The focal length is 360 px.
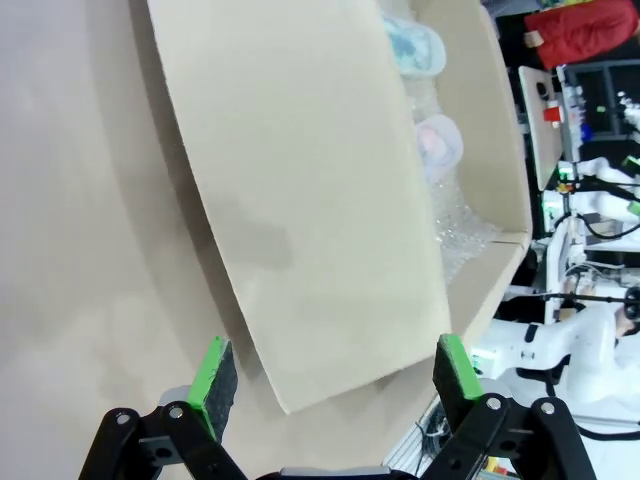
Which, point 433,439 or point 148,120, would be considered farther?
point 433,439

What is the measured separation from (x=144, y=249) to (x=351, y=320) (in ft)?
0.421

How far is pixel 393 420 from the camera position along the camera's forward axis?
378 millimetres

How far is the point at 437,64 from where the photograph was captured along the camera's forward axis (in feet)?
1.189

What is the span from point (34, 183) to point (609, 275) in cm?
509.7

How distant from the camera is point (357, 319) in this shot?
8.52 inches

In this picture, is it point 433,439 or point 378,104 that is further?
point 433,439

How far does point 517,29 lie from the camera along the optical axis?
1.607 meters

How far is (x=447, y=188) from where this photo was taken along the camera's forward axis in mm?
431

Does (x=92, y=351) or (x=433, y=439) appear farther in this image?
(x=433, y=439)

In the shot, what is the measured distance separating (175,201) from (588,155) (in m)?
4.861

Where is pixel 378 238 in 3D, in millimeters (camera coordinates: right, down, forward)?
(34, -4, 211)

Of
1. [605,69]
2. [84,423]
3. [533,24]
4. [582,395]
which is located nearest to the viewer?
[84,423]

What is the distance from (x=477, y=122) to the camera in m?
0.404

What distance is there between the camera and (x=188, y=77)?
0.164 metres

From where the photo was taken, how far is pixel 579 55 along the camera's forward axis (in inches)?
57.48

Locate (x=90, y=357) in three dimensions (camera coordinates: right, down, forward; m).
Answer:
(-0.125, 0.061, 0.163)

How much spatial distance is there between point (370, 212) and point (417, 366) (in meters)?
0.277

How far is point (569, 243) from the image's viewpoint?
7.392 feet

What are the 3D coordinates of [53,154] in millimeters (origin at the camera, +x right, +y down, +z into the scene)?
(-139, -48, 149)

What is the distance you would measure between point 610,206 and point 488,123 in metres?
1.718

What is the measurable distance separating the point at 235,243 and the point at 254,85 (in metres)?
0.084

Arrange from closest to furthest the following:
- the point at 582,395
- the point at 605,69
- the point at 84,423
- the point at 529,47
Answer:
the point at 84,423 → the point at 582,395 → the point at 529,47 → the point at 605,69
